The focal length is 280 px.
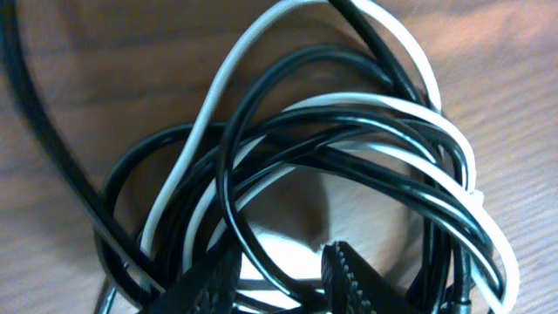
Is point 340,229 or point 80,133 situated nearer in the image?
point 80,133

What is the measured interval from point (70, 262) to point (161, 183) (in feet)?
0.124

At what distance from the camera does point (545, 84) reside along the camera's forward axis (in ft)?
0.349

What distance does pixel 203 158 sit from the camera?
8.3cm

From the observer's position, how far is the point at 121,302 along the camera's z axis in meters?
0.092

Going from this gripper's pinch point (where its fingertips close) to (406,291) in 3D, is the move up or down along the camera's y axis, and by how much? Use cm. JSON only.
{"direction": "down", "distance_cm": 2.0}

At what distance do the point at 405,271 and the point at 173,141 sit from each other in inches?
3.99

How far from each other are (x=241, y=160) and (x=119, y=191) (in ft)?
0.120

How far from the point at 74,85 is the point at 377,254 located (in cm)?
11.4

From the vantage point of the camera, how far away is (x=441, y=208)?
0.083m

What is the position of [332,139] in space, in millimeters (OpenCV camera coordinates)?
(15, -5, 83)

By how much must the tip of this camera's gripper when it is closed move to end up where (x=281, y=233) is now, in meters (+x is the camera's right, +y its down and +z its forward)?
(0.001, -0.007, 0.003)

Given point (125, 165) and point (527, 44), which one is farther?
point (527, 44)

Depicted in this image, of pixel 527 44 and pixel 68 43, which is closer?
pixel 68 43

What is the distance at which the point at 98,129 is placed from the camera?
3.10 inches

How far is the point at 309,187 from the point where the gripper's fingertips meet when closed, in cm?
2.6

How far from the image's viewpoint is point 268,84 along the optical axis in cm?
8.0

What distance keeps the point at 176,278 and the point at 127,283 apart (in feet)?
0.045

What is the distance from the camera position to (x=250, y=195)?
86 millimetres

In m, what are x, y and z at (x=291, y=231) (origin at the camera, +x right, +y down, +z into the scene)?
(0.004, 0.026, 0.099)

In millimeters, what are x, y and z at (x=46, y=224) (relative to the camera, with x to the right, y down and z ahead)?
(-68, 20, 82)

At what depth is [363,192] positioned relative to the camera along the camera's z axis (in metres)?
0.101

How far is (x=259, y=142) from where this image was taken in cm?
8.4

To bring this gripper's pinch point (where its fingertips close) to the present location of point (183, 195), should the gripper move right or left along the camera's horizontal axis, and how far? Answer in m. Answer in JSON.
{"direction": "left", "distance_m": 0.027}
